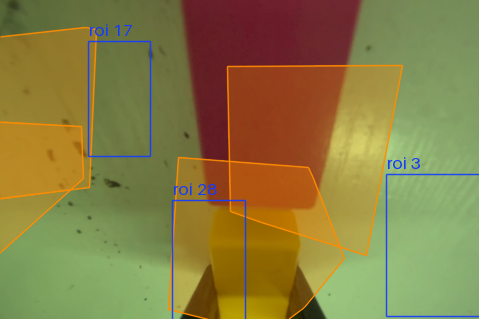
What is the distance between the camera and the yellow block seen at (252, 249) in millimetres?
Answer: Close to 66 mm.
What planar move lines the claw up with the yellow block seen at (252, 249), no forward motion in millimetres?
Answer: That's 0 mm left and 34 mm up.
